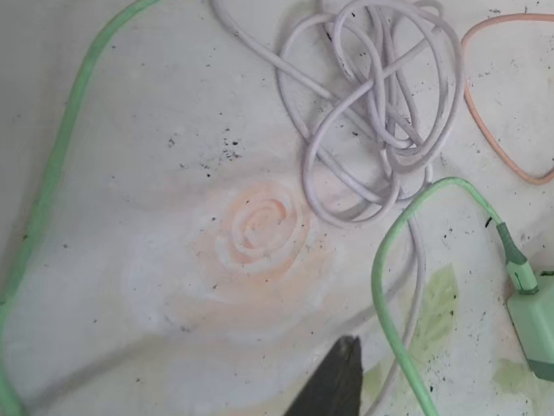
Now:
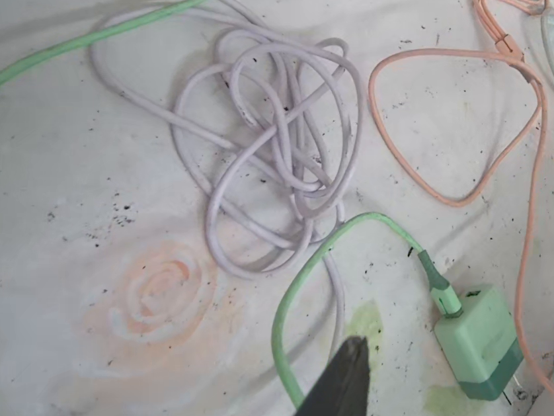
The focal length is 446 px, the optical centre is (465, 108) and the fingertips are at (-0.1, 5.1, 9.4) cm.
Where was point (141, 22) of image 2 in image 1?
out of view
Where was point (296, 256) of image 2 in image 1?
[383, 211]
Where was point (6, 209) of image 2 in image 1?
[135, 131]
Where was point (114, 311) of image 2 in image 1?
[220, 240]
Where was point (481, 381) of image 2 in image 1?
[553, 362]
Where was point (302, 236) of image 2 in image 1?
[389, 192]
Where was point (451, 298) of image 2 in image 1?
[527, 274]
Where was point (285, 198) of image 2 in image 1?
[375, 153]
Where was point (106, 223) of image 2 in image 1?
[217, 155]
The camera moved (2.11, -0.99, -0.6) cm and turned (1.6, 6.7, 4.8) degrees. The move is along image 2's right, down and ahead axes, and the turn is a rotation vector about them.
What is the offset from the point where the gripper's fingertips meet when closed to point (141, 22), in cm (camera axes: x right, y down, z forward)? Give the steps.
Same point in image 1: out of view, so can't triangulate
Depth by eye ≈ 20.6 cm
Right of the camera ≈ -15.0 cm
Down from the camera ≈ -3.7 cm
Offset = (right, down, depth) - fingertips = (-15.0, -3.7, 20.6) - (-0.1, 5.1, 9.4) = (-14.9, -8.8, 11.2) cm
Between the fingers? no
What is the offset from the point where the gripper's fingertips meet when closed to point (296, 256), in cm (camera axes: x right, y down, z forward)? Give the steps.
Same point in image 1: (383, 211)
Lens distortion: small
Corrected for the turn = (383, 211) rotated by (-1.6, -6.7, -4.8) degrees = (337, 236)
Parallax in x = 337 - 296 = 41 px
Pixels from centre = 337 - 465 = -128 px
Depth = (focal length · move right - pixels from centre · move ahead) / parallax = (446 · 2.11 - (-128) · (-0.6)) / 41 = (941.06 - 76.8) / 41 = 864.26 / 41 = 21.1 cm
Right of the camera ≈ -8.0 cm
Down from the camera ≈ 6.5 cm
Offset = (right, down, depth) - fingertips = (-8.0, 6.5, 21.1) - (-0.1, 5.1, 9.4) = (-7.9, 1.4, 11.7) cm
Between the fingers? no
